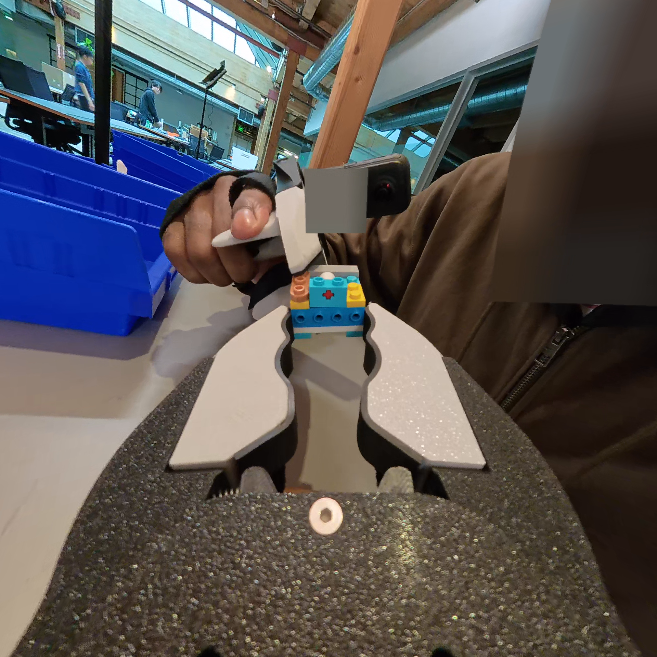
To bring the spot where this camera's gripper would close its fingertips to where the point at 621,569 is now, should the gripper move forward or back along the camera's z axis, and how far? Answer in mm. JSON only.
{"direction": "forward", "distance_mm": 21}

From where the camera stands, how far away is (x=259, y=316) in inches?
7.64

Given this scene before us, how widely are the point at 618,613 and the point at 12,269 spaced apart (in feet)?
1.462

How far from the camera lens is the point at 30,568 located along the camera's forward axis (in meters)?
0.113

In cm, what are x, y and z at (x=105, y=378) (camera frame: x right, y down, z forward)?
(-16.4, 3.7, 20.3)

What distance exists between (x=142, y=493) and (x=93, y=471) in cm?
13.6

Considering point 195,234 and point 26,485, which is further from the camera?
point 195,234

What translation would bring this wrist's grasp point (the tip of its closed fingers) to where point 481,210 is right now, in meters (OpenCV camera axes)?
(0.173, -0.123, 0.166)

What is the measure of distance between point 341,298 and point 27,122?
4.762 meters

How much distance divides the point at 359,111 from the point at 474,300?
1.662m

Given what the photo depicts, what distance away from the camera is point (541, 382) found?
0.740ft

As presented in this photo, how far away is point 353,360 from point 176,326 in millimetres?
211

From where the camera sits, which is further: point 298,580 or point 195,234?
point 195,234

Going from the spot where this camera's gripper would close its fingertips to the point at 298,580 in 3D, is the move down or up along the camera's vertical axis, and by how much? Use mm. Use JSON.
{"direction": "down", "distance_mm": 48}

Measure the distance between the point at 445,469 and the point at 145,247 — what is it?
0.444 m

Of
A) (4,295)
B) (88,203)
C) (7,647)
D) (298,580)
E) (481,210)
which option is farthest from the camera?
(88,203)

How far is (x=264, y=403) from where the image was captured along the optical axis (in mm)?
77

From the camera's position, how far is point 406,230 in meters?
0.383

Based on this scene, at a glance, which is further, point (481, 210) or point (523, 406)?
point (481, 210)

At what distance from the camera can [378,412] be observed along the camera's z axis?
0.074 m

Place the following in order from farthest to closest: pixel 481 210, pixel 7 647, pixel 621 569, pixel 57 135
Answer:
pixel 57 135 > pixel 481 210 > pixel 621 569 > pixel 7 647

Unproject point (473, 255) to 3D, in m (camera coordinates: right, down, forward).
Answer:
(0.161, -0.081, 0.307)

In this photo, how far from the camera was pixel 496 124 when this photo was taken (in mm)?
3477

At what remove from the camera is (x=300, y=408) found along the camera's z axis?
249mm

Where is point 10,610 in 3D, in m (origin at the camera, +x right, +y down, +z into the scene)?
(-0.118, 0.105, 0.102)

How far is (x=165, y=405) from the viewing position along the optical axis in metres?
0.076

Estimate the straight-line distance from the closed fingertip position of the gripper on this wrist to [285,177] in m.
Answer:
0.085
